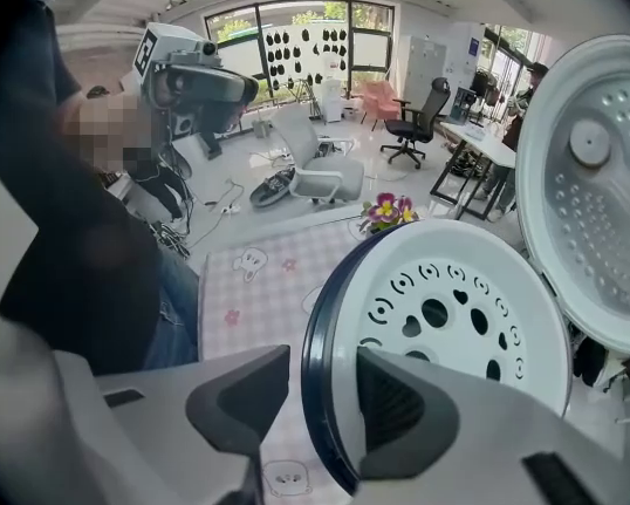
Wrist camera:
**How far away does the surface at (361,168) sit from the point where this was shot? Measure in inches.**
That's 48.7 inches.

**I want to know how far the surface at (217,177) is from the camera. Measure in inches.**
92.1 inches.

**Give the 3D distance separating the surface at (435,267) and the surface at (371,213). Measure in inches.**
About 7.1 inches, straight-line.

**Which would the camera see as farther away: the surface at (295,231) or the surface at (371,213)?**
It would be the surface at (295,231).

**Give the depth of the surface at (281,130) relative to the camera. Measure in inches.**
Looks like 35.5 inches.

